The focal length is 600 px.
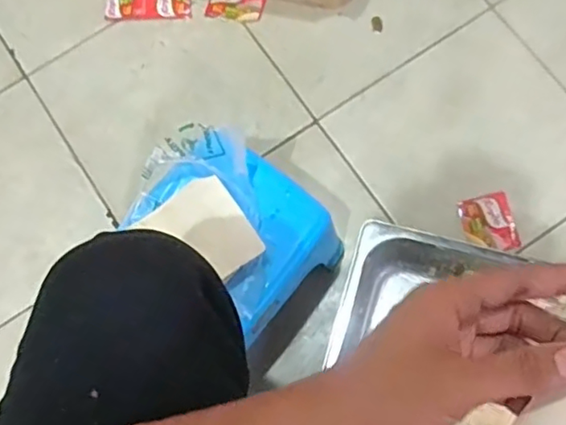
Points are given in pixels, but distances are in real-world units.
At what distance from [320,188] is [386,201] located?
0.089 metres

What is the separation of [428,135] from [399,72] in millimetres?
106

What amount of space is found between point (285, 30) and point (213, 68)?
0.119m

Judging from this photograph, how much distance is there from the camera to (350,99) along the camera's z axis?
0.844 meters

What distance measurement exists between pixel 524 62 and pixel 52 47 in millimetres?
671

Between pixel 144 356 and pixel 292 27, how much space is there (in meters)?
0.626

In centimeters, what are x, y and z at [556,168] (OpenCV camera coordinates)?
(35.8, -5.7, 77.0)

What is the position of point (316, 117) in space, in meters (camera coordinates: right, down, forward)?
(0.047, -0.129, 0.839)

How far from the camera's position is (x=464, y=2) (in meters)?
0.861

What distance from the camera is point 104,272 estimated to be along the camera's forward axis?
0.382 m

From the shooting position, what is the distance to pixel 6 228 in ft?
2.758

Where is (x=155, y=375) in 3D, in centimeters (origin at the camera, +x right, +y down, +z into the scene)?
(-8.5, 11.0, 39.8)

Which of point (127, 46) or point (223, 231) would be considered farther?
point (127, 46)

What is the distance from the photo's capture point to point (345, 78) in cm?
85.6

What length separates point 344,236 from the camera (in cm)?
77.2

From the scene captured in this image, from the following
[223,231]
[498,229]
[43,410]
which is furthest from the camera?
[498,229]

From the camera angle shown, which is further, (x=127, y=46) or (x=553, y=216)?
(x=127, y=46)

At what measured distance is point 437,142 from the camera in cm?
80.4

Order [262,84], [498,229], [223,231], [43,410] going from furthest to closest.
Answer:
[262,84] > [498,229] > [223,231] > [43,410]

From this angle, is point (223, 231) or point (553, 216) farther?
point (553, 216)

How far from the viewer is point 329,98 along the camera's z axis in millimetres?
847

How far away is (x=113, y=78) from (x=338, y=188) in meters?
0.359

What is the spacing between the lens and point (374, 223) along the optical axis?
2.367 ft
